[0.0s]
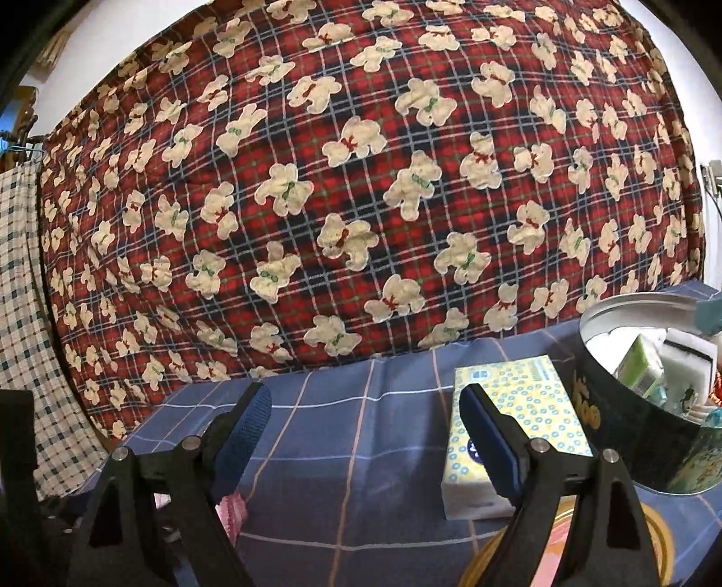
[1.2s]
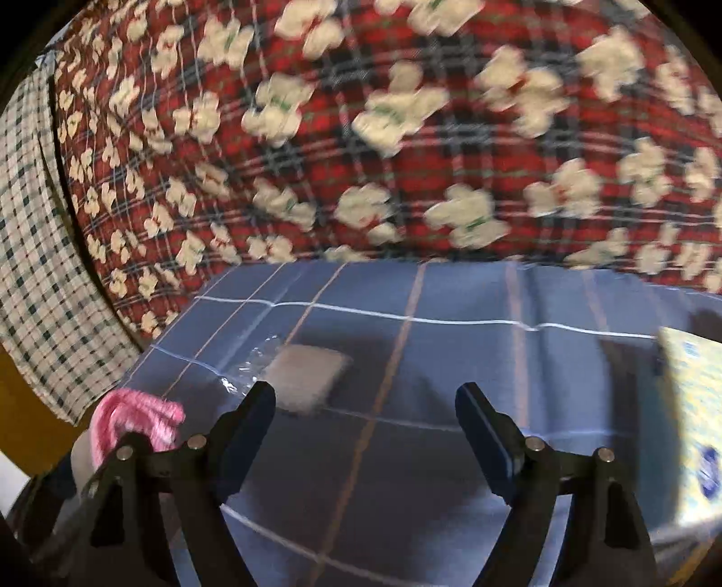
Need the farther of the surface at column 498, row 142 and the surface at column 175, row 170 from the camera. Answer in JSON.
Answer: {"answer": "surface at column 175, row 170"}
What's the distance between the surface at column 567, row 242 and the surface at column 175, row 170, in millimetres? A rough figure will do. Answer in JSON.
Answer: {"answer_mm": 484}
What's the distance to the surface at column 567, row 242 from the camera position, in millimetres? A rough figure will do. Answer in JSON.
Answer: {"answer_mm": 214}
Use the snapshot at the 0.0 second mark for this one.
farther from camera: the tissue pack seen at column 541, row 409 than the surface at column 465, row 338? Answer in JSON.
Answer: {"answer": false}
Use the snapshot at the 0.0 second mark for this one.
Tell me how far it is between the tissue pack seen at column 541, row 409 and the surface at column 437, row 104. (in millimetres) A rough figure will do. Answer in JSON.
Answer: {"answer_mm": 342}
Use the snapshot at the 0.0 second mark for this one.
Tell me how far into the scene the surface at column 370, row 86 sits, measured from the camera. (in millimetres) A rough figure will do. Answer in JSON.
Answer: {"answer_mm": 261}
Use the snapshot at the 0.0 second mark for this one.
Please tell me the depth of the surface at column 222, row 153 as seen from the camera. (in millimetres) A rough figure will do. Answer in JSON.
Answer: {"answer_mm": 291}
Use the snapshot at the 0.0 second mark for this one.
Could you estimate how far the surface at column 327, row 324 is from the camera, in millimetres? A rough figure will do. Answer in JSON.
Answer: {"answer_mm": 371}
